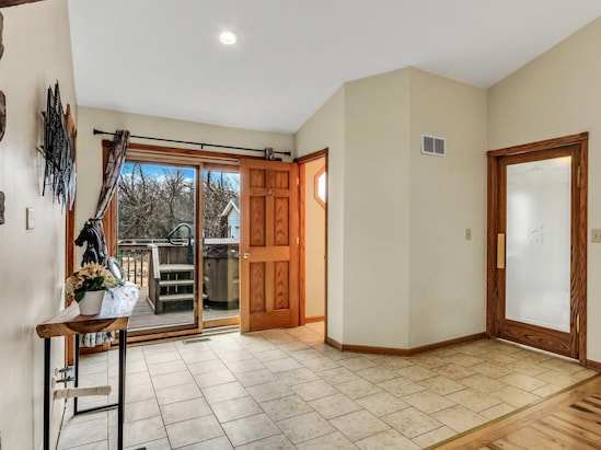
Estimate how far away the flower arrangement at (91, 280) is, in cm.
209.0
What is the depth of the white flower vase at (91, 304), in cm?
206.8
